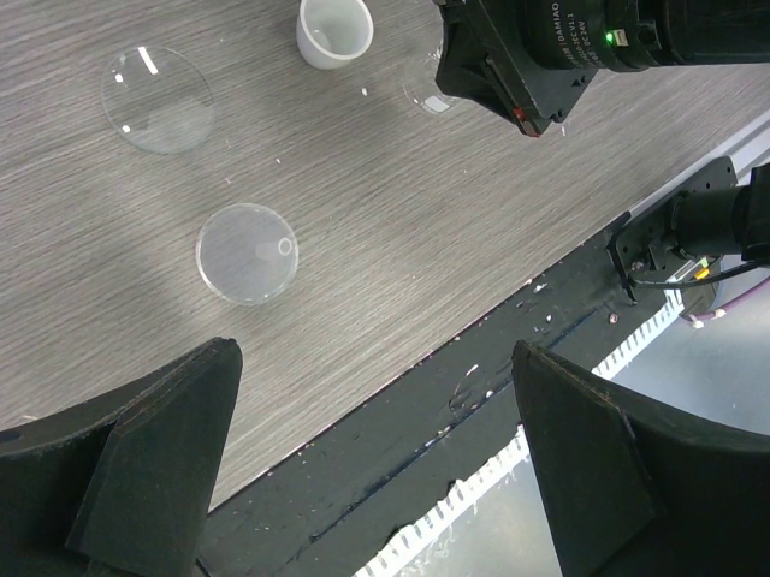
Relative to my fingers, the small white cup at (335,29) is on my left.
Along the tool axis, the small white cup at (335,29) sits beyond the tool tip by 9.5 inches.
